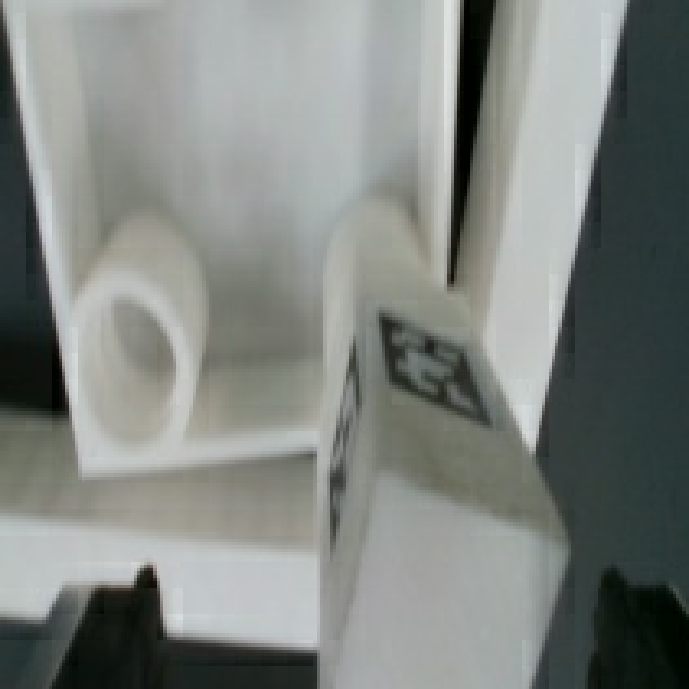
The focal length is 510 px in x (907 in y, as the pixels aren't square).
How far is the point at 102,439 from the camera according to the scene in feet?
0.493

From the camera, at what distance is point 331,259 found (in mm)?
156

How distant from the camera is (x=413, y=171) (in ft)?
0.515

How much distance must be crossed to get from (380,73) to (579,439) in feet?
0.363

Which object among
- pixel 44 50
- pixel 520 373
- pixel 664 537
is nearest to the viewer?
pixel 44 50

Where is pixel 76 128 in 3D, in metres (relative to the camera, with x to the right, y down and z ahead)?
(-0.074, -0.033, 0.143)

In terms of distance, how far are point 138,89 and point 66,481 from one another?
0.239 ft

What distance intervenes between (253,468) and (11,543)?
0.239ft

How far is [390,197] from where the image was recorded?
0.520 feet

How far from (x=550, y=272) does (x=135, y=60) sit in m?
0.120

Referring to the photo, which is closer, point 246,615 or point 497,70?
point 497,70

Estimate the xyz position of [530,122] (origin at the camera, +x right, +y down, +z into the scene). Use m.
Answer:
(0.047, -0.032, 0.131)

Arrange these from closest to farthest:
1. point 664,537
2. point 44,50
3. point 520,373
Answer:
1. point 44,50
2. point 520,373
3. point 664,537

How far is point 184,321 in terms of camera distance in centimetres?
14.6

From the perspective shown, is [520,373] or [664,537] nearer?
[520,373]

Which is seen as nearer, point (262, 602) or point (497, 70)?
point (497, 70)

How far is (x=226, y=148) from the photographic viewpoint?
15.3cm

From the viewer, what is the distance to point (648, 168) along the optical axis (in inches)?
6.48

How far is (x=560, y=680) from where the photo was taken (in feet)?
0.760

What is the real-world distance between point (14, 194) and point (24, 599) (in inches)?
2.78

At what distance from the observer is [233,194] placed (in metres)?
0.157

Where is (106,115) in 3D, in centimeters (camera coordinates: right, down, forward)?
(-6.8, -3.7, 14.7)

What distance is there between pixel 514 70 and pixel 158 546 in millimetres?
127
